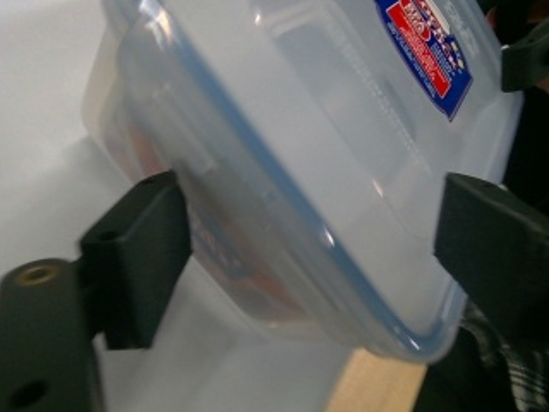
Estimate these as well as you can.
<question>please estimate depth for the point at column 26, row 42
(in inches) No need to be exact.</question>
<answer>Around 6 in.</answer>
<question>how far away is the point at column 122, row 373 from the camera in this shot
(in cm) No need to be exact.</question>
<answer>Its depth is about 11 cm.</answer>
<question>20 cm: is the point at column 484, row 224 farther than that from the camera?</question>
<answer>no</answer>
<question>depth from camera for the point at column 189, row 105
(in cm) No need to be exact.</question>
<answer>Roughly 8 cm from the viewpoint.</answer>
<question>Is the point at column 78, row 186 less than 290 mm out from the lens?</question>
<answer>yes</answer>
